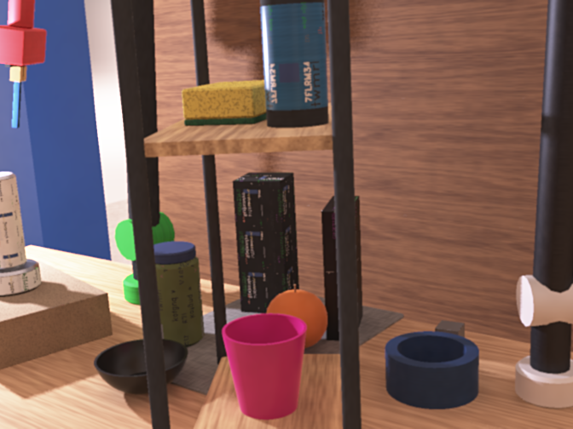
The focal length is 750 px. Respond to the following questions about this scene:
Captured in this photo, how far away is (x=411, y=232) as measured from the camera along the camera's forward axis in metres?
1.404

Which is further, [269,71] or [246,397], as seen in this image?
[246,397]

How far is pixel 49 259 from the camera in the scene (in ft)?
4.817

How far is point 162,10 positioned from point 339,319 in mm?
1226

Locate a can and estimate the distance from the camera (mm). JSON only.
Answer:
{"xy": [2, 220], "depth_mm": 1032}

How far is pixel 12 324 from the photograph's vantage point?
95.9 cm

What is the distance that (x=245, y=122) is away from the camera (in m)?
0.672

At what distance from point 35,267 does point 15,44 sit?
1.433 feet

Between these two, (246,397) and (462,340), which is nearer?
(246,397)

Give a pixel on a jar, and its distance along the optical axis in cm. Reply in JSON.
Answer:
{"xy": [179, 292], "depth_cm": 97.1}

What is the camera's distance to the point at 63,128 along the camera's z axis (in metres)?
2.815

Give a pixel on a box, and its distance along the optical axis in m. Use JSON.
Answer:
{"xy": [18, 318], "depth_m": 0.963}

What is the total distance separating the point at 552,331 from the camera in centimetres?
79.1

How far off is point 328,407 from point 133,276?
1.665 feet

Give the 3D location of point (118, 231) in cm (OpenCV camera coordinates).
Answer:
(-26.6, 2.6, 117.5)

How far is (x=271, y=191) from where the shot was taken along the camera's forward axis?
106.0 cm

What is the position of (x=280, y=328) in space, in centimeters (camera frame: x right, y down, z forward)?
(-0.6, 12.5, 82.0)

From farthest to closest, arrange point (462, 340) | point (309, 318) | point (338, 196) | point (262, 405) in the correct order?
point (309, 318) → point (462, 340) → point (262, 405) → point (338, 196)

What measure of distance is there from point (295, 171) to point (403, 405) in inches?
30.65

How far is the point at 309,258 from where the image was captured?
61.35 inches
